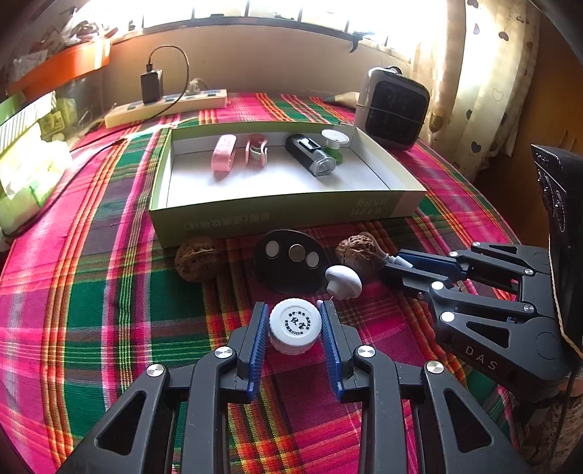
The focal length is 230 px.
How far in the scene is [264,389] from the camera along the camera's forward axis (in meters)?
0.101

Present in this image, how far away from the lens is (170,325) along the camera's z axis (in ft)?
0.378

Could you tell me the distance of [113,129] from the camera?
29.7 centimetres

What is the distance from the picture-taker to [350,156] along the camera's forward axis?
286mm

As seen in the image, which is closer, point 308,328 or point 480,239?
point 308,328

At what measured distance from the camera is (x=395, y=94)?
0.910ft

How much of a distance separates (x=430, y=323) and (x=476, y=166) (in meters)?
0.949

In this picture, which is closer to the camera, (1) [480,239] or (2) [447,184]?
(1) [480,239]

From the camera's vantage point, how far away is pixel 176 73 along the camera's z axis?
42.5 cm

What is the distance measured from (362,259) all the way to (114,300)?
0.545 ft

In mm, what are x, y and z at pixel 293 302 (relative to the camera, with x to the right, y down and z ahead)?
(1, 33, 113)

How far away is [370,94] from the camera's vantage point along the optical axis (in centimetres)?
28.7

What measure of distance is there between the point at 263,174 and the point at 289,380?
0.607 feet

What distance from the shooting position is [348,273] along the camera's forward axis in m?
0.131

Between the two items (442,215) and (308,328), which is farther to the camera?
(442,215)

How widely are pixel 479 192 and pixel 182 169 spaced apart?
0.505m

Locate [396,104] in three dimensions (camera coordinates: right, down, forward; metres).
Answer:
(0.162, -0.208, 0.287)

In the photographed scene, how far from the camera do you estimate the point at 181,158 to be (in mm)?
228

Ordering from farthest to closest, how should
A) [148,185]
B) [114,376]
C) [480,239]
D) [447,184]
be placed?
[447,184]
[480,239]
[148,185]
[114,376]

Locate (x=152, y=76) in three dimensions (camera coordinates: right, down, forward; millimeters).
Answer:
(-257, -302, 290)

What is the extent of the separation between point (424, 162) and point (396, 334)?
34.7cm

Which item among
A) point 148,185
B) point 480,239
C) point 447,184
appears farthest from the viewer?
point 447,184

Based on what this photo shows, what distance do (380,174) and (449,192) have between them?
0.141 meters
